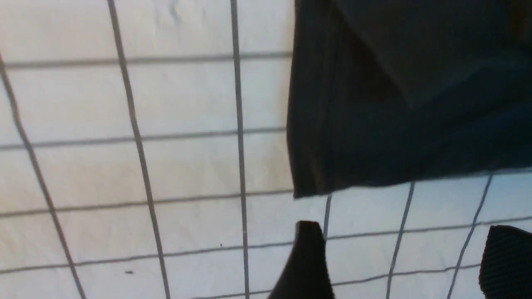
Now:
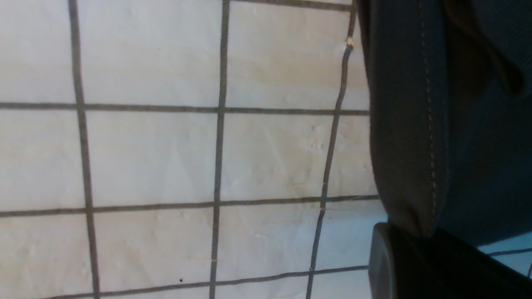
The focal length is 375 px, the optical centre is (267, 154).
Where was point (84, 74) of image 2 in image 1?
[137, 115]
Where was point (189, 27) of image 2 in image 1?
[210, 74]
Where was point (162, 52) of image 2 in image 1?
[191, 95]
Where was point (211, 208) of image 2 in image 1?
[239, 198]
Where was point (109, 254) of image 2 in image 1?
[169, 230]
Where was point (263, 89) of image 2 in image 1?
[273, 112]
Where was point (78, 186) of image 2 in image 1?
[142, 188]
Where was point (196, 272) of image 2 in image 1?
[232, 240]
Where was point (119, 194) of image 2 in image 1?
[171, 191]
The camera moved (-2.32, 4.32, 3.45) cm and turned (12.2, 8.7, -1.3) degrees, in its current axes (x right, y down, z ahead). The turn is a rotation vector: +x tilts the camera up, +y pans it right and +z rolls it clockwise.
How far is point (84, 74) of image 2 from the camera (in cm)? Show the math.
In image 1: (137, 115)
Lens distortion: small
Without the rotation = (137, 115) rotated by (-12.2, -8.7, 1.3) degrees = (69, 192)
Disparity in y = 192 - 74 = 118 px
Pixels from centre = 192 - 154 = 38 px
Depth = (focal length * move down - pixels from centre * move ahead) / disparity = (375 * 4.32 - 38 * 3.45) / 118 = (1620 - 131.1) / 118 = 1488.9 / 118 = 12.6 cm
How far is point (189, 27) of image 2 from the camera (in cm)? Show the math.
In image 1: (210, 74)
Lens distortion: small
Without the rotation = (210, 74) rotated by (-12.2, -8.7, 1.3) degrees = (153, 152)
Disparity in y = 152 - 27 = 125 px
Pixels from centre = 152 - 154 = -2 px
Depth = (focal length * move down - pixels from centre * move ahead) / disparity = (375 * 4.32 - (-2) * 3.45) / 125 = (1620 - (-6.9)) / 125 = 1626.9 / 125 = 13.0 cm
